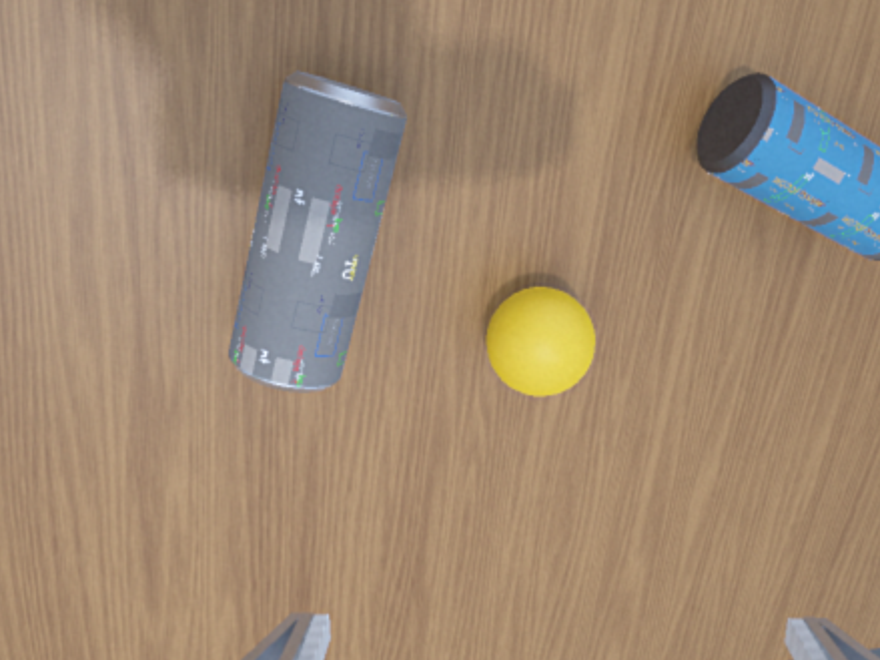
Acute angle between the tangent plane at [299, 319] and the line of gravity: 84°
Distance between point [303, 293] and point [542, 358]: 118 mm
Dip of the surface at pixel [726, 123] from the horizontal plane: 90°
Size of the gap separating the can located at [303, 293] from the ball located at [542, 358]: 70 mm
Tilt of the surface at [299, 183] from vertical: 56°
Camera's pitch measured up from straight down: 25°
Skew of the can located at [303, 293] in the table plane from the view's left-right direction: 74°
